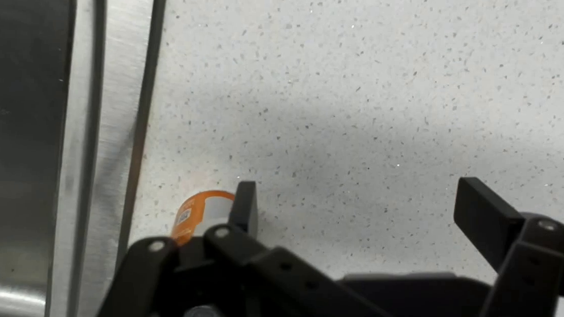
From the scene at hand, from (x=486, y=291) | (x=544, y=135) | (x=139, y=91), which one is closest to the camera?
(x=486, y=291)

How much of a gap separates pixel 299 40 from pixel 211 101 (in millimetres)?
70

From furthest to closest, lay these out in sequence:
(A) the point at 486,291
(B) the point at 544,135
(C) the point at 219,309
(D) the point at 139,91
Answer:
(B) the point at 544,135 → (D) the point at 139,91 → (C) the point at 219,309 → (A) the point at 486,291

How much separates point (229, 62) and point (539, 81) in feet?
0.73

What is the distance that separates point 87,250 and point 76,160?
0.229 ft

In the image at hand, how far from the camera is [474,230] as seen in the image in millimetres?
145

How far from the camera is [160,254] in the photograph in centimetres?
10.5

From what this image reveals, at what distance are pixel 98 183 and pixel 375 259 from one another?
217mm

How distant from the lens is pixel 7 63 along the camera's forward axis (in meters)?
0.34

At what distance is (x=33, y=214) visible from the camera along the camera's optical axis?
378 mm

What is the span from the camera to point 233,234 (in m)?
0.12

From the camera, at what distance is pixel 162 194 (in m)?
0.27

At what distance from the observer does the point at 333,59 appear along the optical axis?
0.811 feet

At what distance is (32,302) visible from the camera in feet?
1.24

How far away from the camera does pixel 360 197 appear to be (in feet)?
0.93

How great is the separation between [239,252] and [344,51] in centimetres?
18.0

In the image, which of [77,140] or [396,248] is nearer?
[77,140]

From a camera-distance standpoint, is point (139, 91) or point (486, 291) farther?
point (139, 91)

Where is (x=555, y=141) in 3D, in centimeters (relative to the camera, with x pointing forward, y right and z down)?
(28.5, 21.1, -1.3)

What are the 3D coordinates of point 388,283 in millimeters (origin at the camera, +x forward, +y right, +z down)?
(95, 27, 32)

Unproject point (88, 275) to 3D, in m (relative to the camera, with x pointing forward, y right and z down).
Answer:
(0.274, -0.142, 0.086)

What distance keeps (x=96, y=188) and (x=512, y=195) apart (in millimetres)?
312
